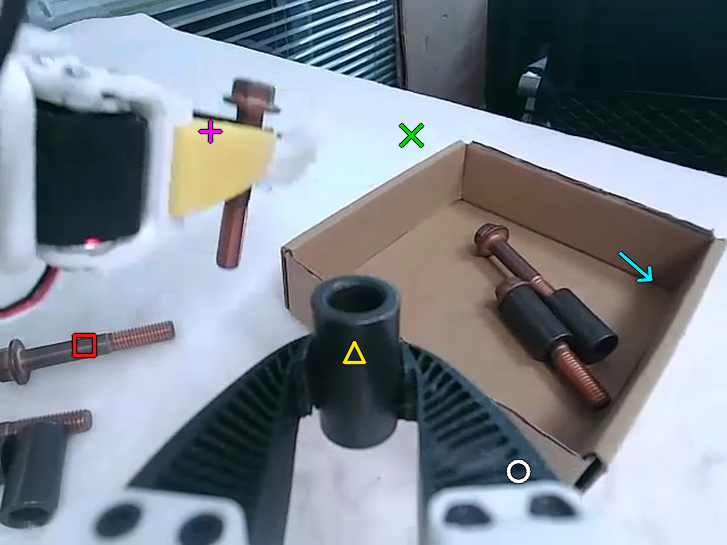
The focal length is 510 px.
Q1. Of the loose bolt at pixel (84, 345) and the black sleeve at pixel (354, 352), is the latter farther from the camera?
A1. Nope.

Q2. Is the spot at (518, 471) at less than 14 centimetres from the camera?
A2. Yep.

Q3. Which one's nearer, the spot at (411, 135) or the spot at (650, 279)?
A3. The spot at (650, 279).

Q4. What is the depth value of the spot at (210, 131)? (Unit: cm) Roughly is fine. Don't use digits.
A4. Fourteen centimetres.

